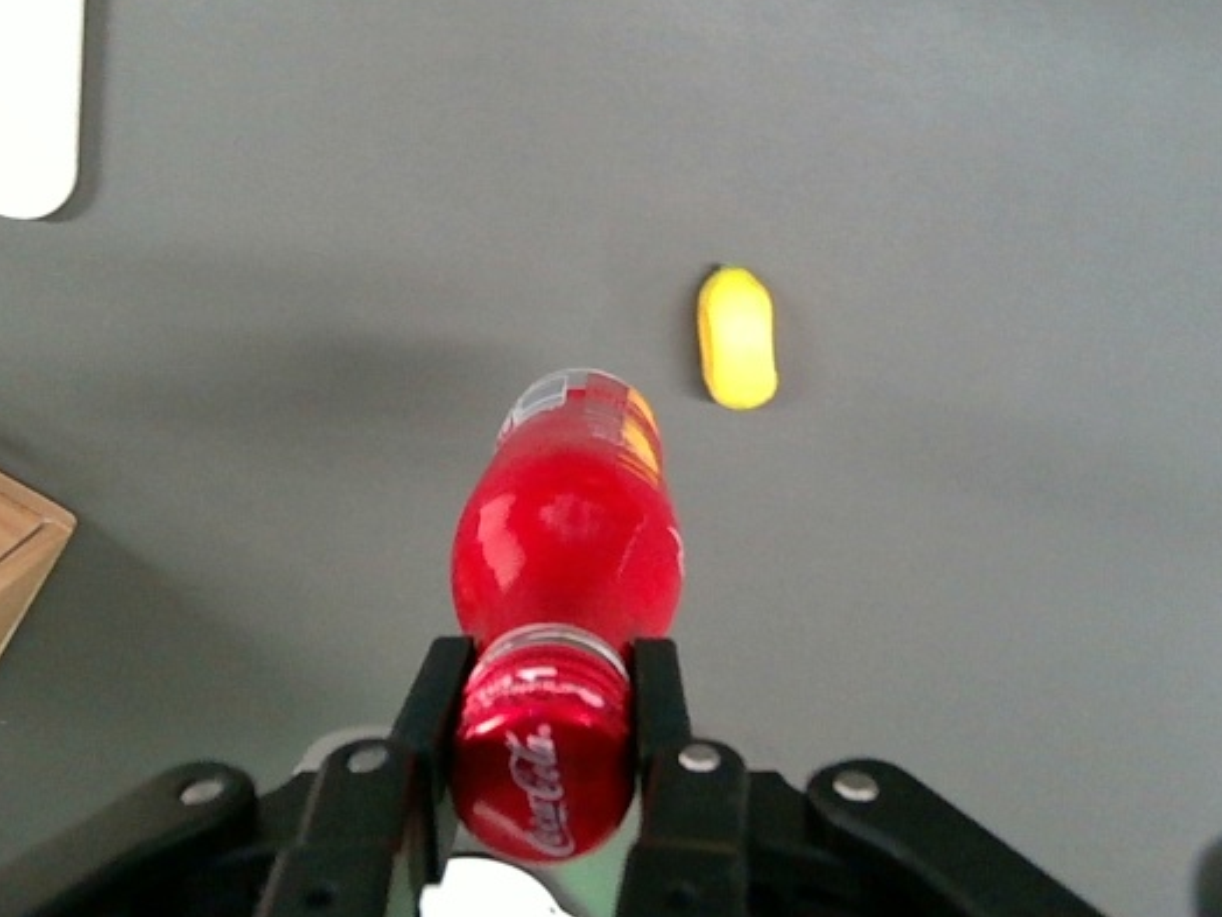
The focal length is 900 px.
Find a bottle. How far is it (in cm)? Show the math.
Position in the image: (570, 542)
Edge pixels: (458, 616), (672, 616)
Size in pixels = 672 - 458 = 214 px
True size ≈ 4.3 cm
Depth = focal length * true size / size in pixels = 900 * 4.3 / 214 = 18.1 cm
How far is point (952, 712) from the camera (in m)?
0.67
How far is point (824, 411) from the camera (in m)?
0.59
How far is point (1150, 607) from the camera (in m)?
0.64
